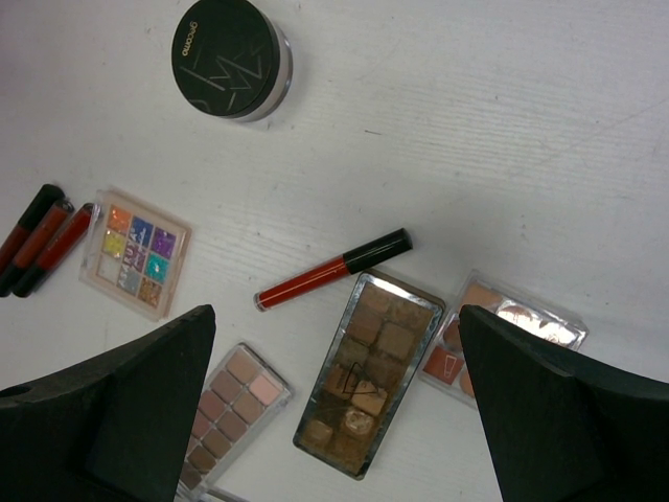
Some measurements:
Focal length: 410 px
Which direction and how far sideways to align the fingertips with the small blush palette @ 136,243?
13.7 centimetres left

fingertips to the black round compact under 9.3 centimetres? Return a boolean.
false

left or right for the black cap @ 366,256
right

